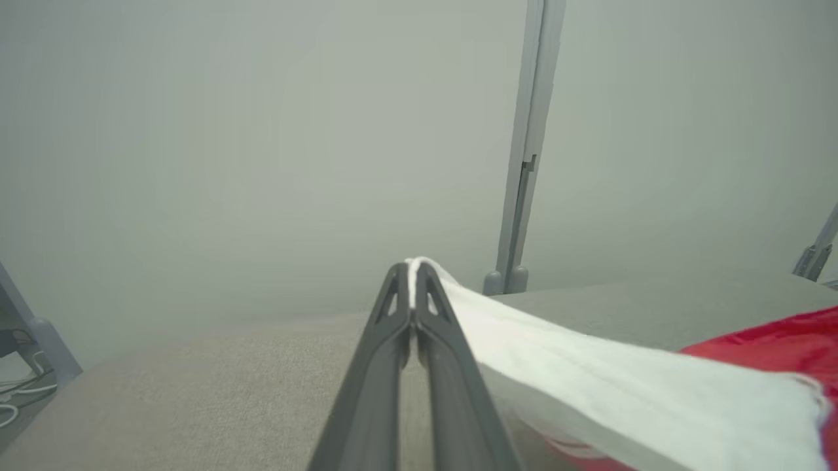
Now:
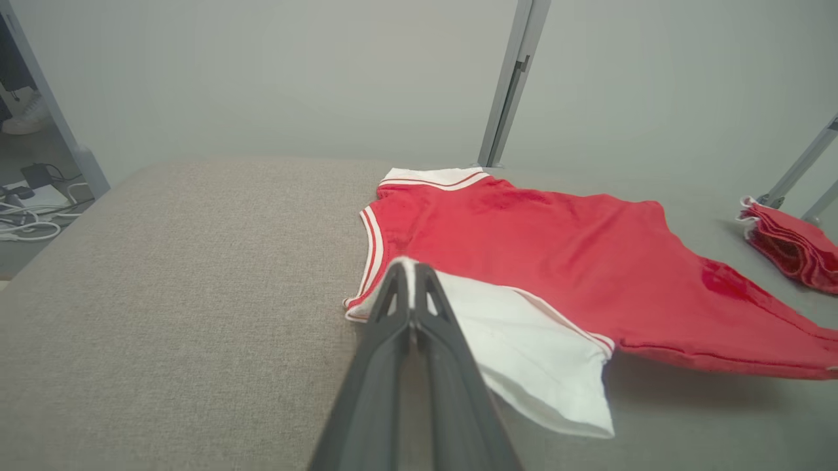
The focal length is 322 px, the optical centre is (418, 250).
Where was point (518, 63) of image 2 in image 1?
[525, 163]
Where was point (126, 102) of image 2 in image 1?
[87, 266]
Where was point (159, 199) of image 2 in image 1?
[75, 456]
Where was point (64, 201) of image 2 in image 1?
[27, 373]
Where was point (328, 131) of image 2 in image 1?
[323, 265]
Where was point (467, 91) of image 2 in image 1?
[474, 200]
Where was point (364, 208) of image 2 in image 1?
hidden
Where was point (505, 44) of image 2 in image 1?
[508, 148]
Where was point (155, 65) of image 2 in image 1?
[118, 224]
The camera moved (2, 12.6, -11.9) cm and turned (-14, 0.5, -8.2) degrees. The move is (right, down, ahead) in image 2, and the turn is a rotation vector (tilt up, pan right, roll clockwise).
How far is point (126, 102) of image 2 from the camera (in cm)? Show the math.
Match in image 1: (87, 266)
Lens distortion: too large to triangulate
Depth by eye ≈ 67.7 cm
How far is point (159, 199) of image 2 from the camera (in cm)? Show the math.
Match in image 1: (75, 456)
Lens distortion: too large to triangulate
Depth by eye ≈ 38.7 cm
